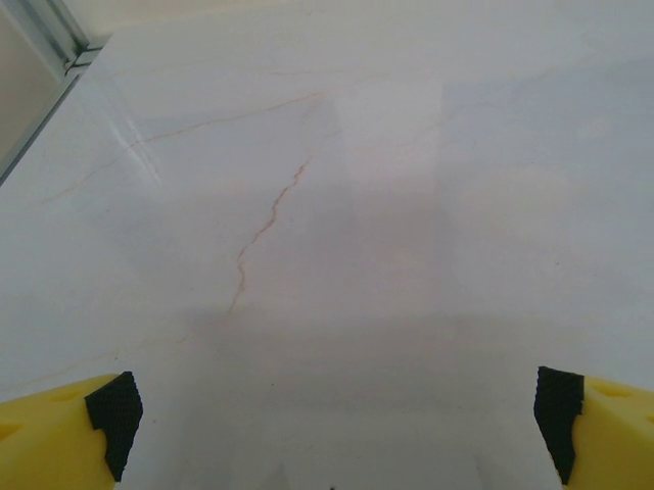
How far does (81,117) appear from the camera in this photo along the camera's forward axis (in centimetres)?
30.1

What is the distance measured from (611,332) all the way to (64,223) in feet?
0.898

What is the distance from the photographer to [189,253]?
0.201 metres

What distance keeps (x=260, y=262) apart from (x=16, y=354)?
0.118 metres

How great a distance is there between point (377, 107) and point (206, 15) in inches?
9.25

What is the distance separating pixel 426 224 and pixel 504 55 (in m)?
0.149

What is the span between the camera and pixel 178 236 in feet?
0.687

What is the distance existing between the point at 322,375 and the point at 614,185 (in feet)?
0.515

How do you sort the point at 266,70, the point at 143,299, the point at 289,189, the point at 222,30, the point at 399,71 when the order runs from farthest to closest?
the point at 222,30 > the point at 266,70 > the point at 399,71 > the point at 289,189 > the point at 143,299

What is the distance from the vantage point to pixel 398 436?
0.446ft

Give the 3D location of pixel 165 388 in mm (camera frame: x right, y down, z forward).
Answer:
(-65, 58, 161)

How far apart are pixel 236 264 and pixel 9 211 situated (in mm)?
165

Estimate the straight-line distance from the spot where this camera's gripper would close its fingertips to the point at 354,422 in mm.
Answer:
56

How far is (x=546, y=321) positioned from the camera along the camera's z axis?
0.495 ft

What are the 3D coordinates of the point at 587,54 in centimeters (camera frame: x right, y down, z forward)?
(15.9, -11.6, 24.3)

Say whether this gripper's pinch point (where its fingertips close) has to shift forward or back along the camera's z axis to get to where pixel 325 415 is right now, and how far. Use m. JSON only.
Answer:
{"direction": "forward", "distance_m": 0.050}

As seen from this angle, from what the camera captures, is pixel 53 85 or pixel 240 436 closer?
pixel 240 436

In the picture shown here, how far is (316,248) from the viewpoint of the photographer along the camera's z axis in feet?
0.622

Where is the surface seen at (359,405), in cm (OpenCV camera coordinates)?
(1.1, 5.8, 14.4)

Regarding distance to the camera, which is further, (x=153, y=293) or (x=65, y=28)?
(x=65, y=28)

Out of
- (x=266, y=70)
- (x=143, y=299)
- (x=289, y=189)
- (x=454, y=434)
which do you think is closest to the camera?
(x=454, y=434)

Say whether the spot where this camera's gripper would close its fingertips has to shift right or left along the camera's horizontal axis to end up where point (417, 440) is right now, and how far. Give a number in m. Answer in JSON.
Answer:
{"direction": "right", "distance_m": 0.029}

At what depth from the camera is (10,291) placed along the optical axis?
0.206 metres

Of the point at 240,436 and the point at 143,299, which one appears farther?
the point at 143,299

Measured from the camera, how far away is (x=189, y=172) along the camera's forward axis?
24.0 cm

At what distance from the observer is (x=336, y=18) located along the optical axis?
327 mm

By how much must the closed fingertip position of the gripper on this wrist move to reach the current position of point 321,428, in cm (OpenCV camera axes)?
(-0.4, 3.0, 4.8)
